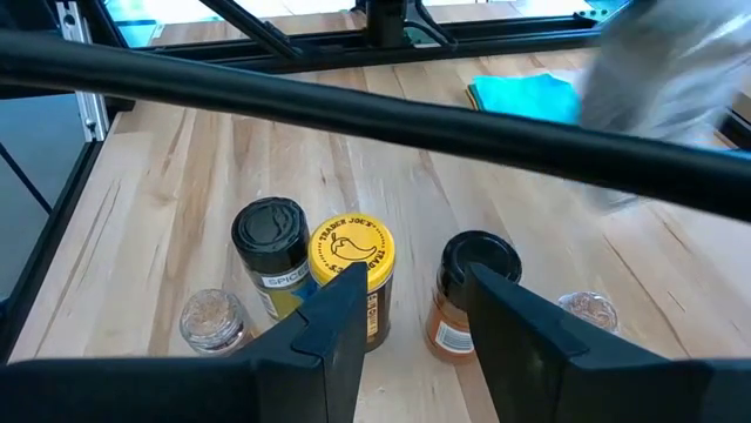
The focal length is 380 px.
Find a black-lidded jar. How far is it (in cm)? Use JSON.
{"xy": [270, 225], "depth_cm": 22.3}
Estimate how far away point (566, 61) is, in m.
0.567
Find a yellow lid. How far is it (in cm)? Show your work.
Pixel: (350, 240)
Opposite edges: (309, 244), (393, 257)
Span in the image = √((393 - 309)² + (257 - 244)²) = 85 px
Real span ≈ 4.8 cm
Depth = focal length · real span / span in the image = 380 · 4.8 / 85 = 21.5 cm
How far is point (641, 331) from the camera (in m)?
0.296
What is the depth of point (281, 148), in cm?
42.9
